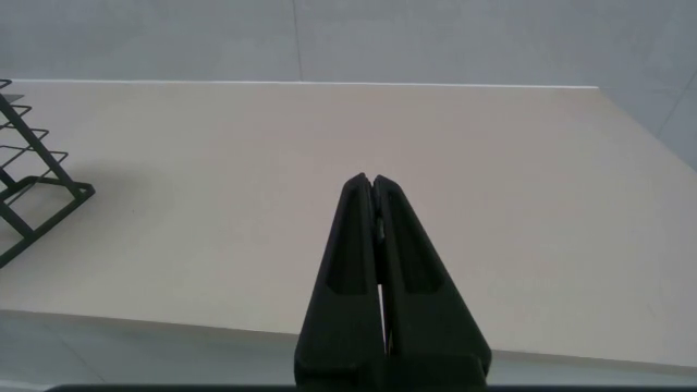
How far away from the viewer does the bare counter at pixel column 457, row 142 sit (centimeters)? Roughly 51.3 cm from the viewpoint.
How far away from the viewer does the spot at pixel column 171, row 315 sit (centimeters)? Roughly 32.6 cm from the viewpoint.
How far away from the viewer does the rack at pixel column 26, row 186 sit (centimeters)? Roughly 45.5 cm from the viewpoint.
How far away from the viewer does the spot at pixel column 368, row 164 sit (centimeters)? Roughly 47.5 cm from the viewpoint.
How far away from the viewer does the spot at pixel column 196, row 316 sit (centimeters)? Roughly 32.4 cm from the viewpoint.
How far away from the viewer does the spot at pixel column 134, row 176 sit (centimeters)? Roughly 47.1 cm from the viewpoint.
